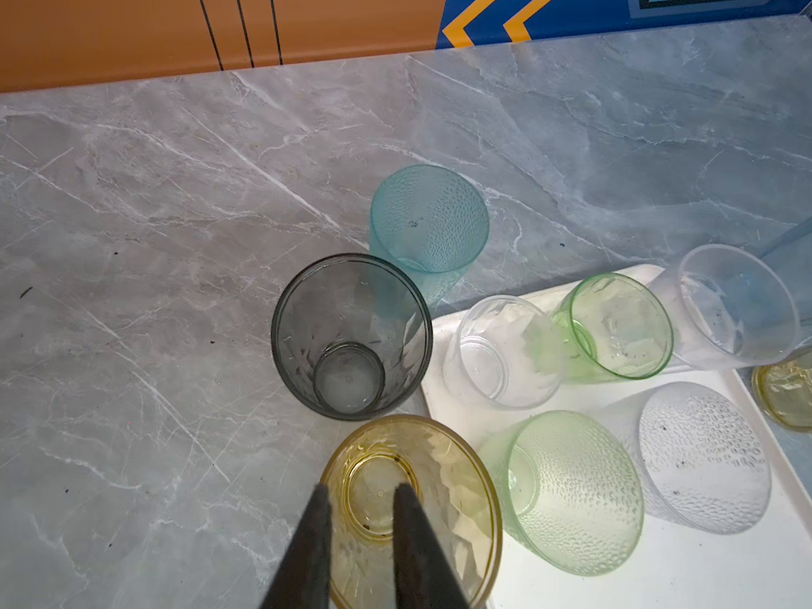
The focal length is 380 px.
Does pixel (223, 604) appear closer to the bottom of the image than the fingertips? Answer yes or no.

Yes.

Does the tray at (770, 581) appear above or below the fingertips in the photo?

In the photo, the tray at (770, 581) is below the fingertips.

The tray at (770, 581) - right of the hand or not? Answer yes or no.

yes

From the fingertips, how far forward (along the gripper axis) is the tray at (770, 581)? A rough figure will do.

The forward offset of the tray at (770, 581) from the gripper's fingertips along the tool axis is 10 cm.

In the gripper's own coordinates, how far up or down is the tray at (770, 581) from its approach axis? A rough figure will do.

The TCP, moving up or down in the tool frame to center on the tray at (770, 581), needs to go 22 cm down.

